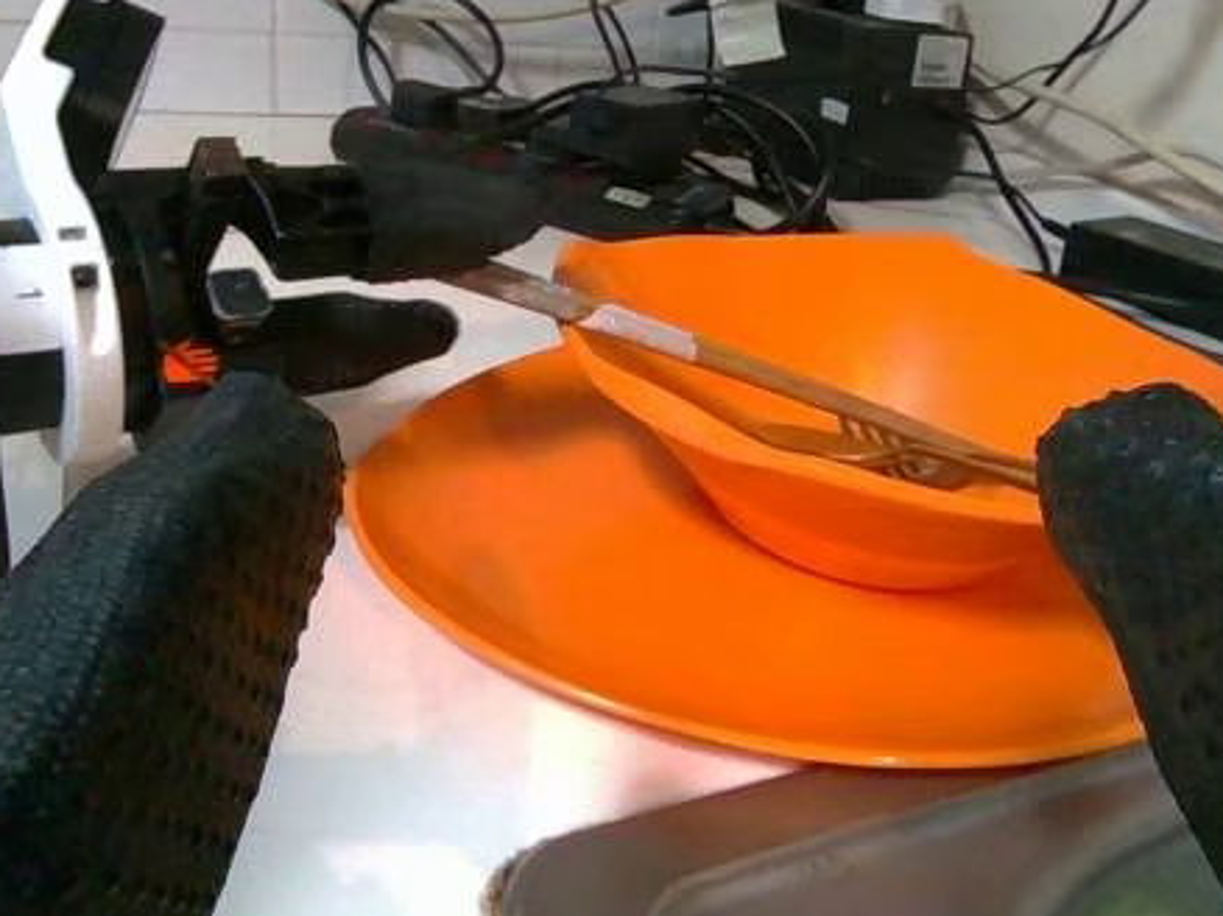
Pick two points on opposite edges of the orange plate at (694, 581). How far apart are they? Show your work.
Physical span ≈ 19.6 cm
Opposite edges: (377, 444), (1087, 751)
Apparent span = sqrt((1087 - 377)^2 + (751 - 444)^2) = 774 px
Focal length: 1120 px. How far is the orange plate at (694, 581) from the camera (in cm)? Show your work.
Distance = focal length * physical span / apparent span = 1120 * 19.6 / 774 = 28.4 cm
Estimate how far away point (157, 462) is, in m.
0.08
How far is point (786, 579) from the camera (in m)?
0.30
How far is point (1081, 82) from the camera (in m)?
0.69
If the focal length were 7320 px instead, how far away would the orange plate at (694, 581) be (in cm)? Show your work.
Distance = focal length * physical span / apparent span = 7320 * 19.6 / 774 = 185.4 cm
